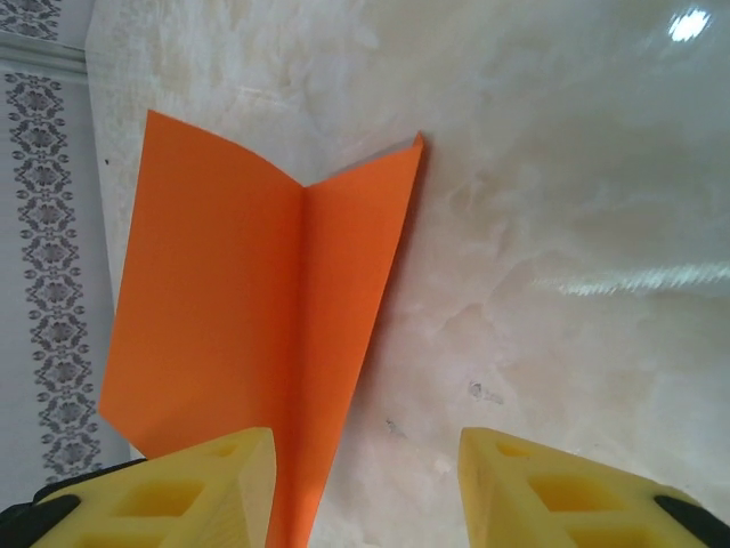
Question: Can you tell how much farther the camera is from pixel [281, 412] than from pixel [659, 167]?
Answer: It's 88 mm deeper.

Question: Which is at less depth: pixel [634, 399] or pixel [53, 408]?
Answer: Pixel [634, 399].

Question: I'm wondering how far pixel [251, 486] is from pixel [659, 167].
Answer: Somewhere around 116 mm.

Question: Find the distance between pixel [157, 87] and the camera.
Answer: Maybe 412 mm.

